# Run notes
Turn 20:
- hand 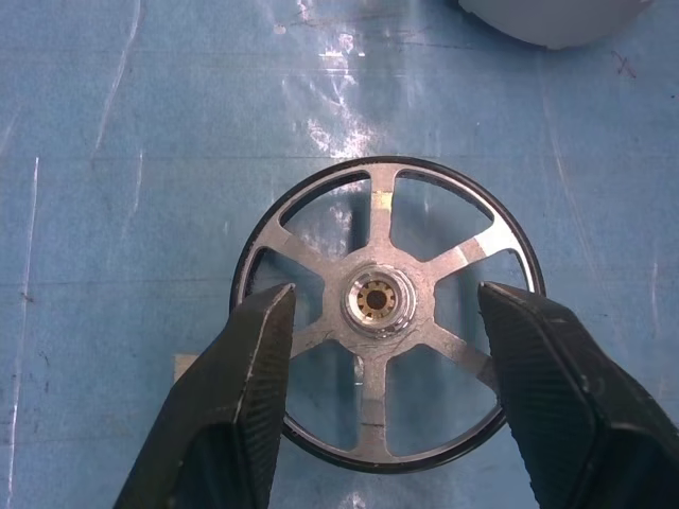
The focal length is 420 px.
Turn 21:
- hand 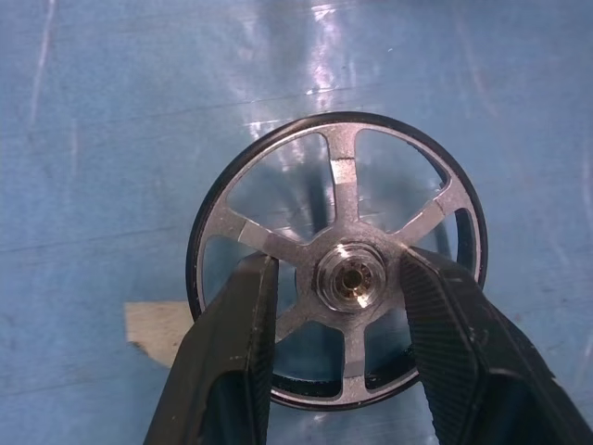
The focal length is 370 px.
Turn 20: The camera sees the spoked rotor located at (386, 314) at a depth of 10.5 cm.
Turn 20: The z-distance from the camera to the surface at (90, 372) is 12.8 cm.
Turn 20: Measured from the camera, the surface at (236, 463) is 6.3 cm away.
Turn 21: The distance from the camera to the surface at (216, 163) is 12.7 cm.
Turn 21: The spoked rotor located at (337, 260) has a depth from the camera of 9.9 cm.
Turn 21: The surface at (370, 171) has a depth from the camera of 12.6 cm.
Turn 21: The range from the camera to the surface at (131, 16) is 13.0 cm.
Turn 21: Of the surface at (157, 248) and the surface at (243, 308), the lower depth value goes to the surface at (243, 308).
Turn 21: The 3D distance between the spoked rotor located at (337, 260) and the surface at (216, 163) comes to 5.7 cm.
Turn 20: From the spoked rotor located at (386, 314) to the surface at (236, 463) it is 5.3 cm.
